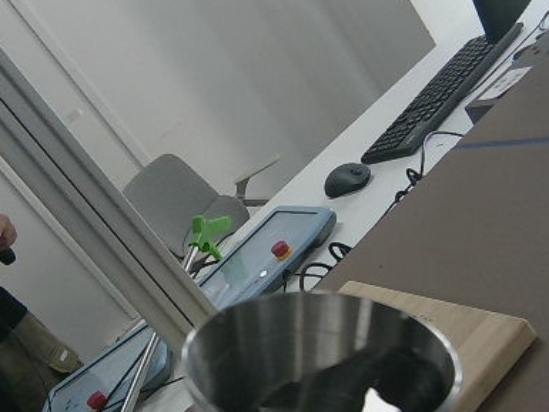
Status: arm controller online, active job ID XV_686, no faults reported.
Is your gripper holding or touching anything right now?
I can't see the gripper clearly in this view, so I can't tell whether it is holding or touching anything.

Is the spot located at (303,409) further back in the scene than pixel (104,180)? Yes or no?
no

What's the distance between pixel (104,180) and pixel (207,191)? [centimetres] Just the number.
164

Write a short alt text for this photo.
A tilted view of a workspace with a shiny metal container in front, a wooden board, a keyboard and mouse on a white desk, and a grey chair behind.

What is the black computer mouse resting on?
The white desk

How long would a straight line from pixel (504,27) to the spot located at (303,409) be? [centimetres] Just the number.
90

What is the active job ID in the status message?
XV_686

